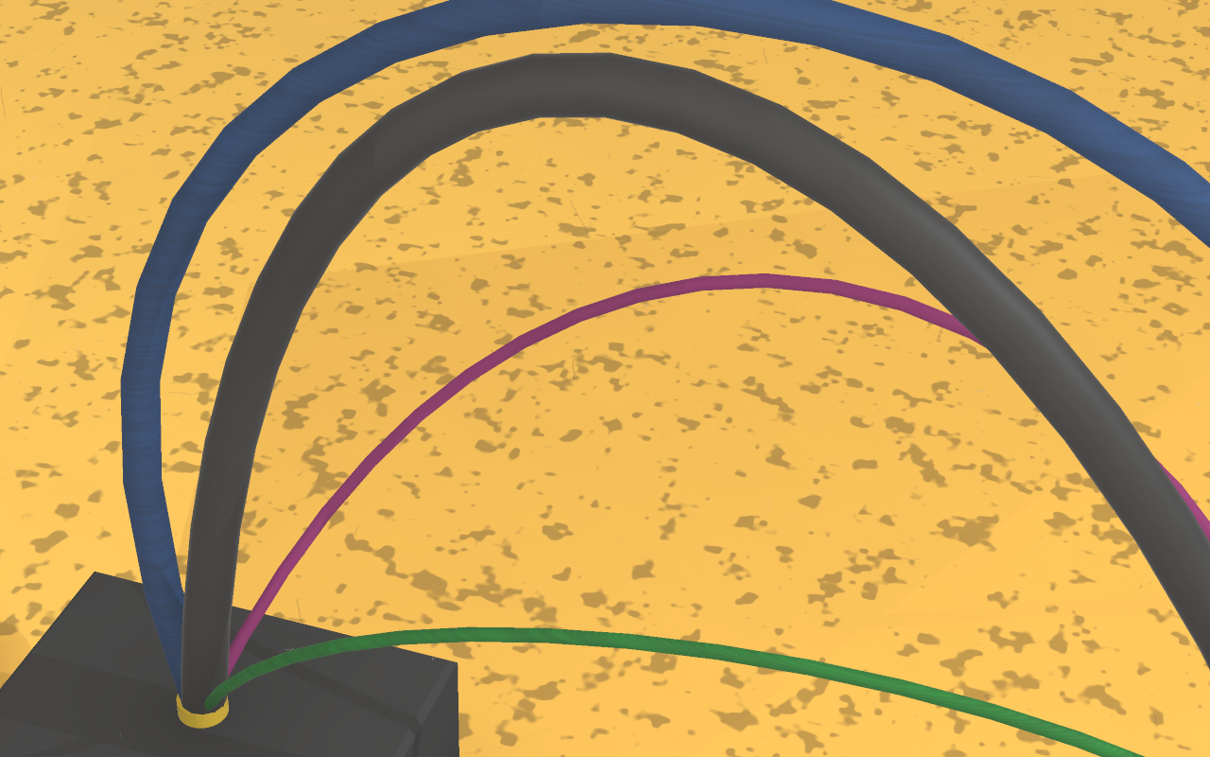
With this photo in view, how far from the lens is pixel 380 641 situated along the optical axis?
0.545 meters

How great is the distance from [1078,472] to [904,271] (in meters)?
0.144

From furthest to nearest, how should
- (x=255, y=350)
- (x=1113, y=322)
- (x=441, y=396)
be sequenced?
(x=1113, y=322) → (x=441, y=396) → (x=255, y=350)

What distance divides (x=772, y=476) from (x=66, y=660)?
0.281m

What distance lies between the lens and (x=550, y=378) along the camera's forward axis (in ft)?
2.919

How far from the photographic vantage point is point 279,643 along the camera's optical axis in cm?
68.3

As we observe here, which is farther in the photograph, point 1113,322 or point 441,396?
point 1113,322

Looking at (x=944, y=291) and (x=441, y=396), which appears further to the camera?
(x=441, y=396)

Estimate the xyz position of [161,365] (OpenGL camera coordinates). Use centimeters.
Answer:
(-11.8, 0.3, -60.8)

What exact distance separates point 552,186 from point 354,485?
0.367 metres

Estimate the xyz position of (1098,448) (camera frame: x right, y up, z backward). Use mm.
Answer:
(100, -14, -463)

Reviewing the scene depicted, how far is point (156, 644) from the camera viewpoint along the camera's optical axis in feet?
2.236

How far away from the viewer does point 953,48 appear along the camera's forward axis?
1.613 ft

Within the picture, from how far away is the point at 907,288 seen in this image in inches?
37.34

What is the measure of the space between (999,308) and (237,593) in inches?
15.69

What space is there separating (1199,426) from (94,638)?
0.429 meters

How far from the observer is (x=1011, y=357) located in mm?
455

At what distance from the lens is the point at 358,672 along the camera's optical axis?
0.674 m

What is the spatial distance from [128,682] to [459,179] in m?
0.393

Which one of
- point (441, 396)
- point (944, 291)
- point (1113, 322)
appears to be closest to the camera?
point (944, 291)

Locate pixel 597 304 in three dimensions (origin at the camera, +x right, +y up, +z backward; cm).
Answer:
(-0.2, 2.0, -62.4)

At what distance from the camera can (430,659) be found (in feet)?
2.229

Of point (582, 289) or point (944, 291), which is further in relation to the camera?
point (582, 289)
